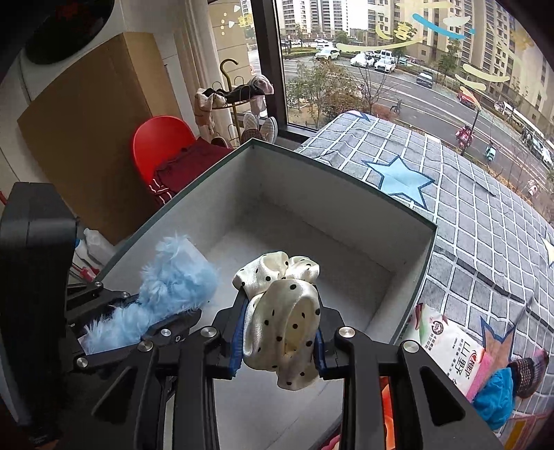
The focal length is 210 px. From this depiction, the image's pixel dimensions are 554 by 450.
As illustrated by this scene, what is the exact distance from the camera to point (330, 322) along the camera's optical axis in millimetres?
88

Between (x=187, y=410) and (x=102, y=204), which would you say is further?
(x=102, y=204)

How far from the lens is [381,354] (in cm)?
6.8

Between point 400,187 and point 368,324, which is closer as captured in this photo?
point 368,324

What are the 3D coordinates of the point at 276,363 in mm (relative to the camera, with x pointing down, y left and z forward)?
(57, 1, 86)

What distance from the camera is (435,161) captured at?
1.046 feet

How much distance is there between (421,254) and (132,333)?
8.57 inches

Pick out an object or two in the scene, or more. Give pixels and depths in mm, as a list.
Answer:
- box [312,221]: 251 mm
- blue fluff [173,277]: 134 mm
- white printed packet [447,346]: 110 mm

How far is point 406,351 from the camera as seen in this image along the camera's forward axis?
0.062 metres

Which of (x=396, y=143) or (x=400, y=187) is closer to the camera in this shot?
(x=400, y=187)

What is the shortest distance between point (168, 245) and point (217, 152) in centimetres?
75.9

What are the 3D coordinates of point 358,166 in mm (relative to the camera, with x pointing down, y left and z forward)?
(-117, -132, 323)

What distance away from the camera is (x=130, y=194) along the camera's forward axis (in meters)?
0.869

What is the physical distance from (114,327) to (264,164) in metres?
0.211

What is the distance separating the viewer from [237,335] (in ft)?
0.261

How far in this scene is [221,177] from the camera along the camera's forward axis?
20.6 cm

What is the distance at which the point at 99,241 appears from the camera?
855 mm

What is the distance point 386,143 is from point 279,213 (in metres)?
0.276
